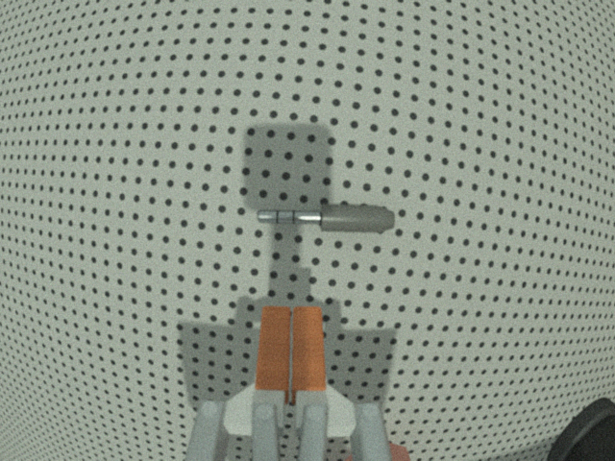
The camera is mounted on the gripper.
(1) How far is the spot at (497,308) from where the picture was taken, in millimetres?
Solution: 160 millimetres
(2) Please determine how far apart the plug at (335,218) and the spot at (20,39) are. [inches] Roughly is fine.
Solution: 11 inches
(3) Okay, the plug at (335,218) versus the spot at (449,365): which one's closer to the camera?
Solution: the plug at (335,218)
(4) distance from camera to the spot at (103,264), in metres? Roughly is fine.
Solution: 0.16 metres
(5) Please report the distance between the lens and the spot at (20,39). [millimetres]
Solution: 134 millimetres
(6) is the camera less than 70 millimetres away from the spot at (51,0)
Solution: no
